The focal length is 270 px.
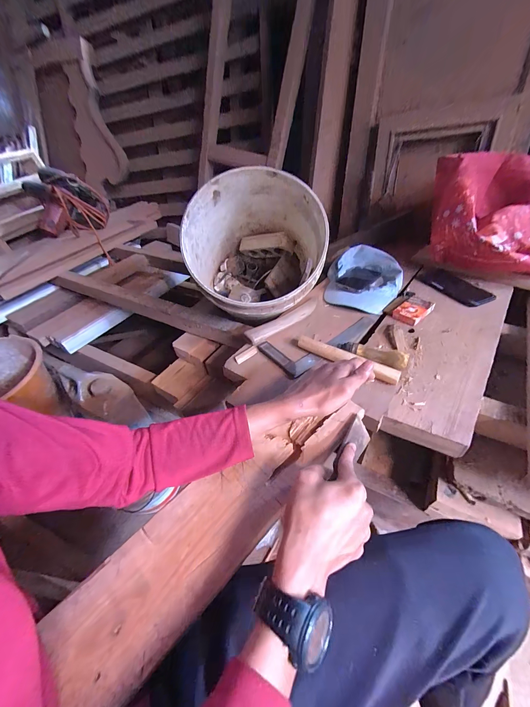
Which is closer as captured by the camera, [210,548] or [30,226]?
[210,548]

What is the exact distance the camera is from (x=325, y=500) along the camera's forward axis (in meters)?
0.279

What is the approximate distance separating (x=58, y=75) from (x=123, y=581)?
2.304 metres

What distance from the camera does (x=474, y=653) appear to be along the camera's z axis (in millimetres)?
293

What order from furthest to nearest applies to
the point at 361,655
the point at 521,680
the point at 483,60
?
the point at 483,60
the point at 521,680
the point at 361,655

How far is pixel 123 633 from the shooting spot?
276 mm

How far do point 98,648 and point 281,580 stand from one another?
0.207 m

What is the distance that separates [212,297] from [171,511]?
0.376 metres

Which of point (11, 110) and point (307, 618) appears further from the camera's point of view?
point (11, 110)

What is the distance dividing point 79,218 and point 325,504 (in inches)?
58.09

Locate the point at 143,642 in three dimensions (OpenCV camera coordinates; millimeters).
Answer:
(-121, 288, 270)

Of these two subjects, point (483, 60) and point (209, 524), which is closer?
point (209, 524)

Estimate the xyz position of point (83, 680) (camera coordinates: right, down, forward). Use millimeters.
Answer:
(-172, 309, 257)

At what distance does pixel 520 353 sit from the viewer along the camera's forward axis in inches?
22.39

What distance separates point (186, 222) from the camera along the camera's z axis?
54.9cm

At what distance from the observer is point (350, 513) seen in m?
0.276

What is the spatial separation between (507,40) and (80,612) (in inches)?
54.72

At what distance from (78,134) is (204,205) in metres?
1.588

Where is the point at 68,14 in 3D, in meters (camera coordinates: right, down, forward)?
(-0.949, -1.639, 1.314)

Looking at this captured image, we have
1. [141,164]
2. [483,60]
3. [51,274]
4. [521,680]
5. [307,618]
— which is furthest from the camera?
[141,164]

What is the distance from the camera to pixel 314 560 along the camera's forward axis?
0.824ft

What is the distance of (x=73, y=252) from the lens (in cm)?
114.1

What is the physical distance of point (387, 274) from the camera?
0.738 m
